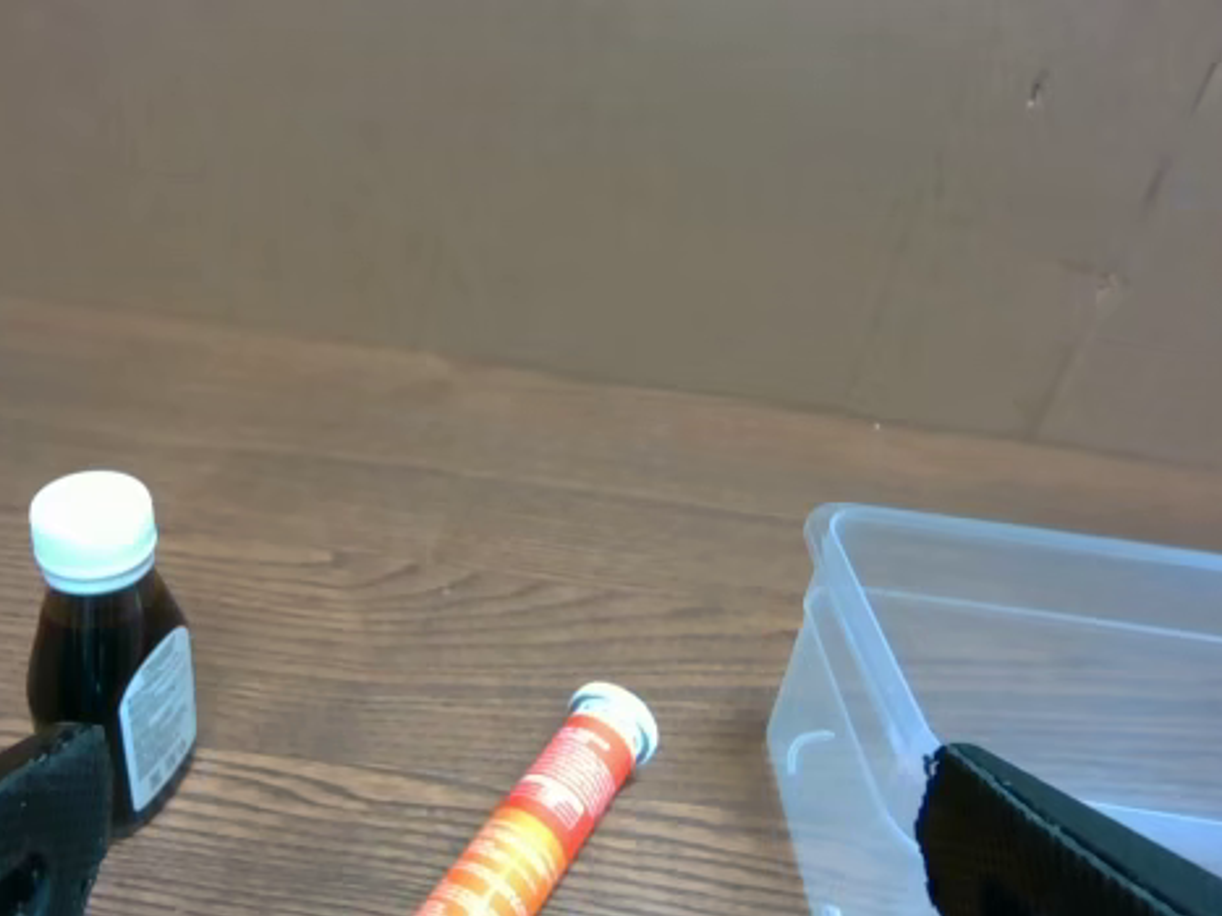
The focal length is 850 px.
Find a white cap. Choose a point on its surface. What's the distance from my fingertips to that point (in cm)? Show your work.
Where the fingertips would meet: pixel (505, 775), depth ≈ 9.5 cm
White cap: pixel (87, 514), depth ≈ 21.4 cm
Ahead = object depth − fingertip depth = 21.4 − 9.5 = 11.9 cm
Right of the fingertips ≈ -10.7 cm
Down from the fingertips ≈ -2.4 cm
Total distance = √(ahead² + right² + down²) = √(11.9² + (-10.7)² + (-2.4)²) = 16.2 cm
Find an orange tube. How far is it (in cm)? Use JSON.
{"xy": [485, 904], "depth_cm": 22.5}
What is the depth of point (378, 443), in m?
0.494
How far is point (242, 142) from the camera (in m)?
0.551
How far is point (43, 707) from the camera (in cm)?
23.2
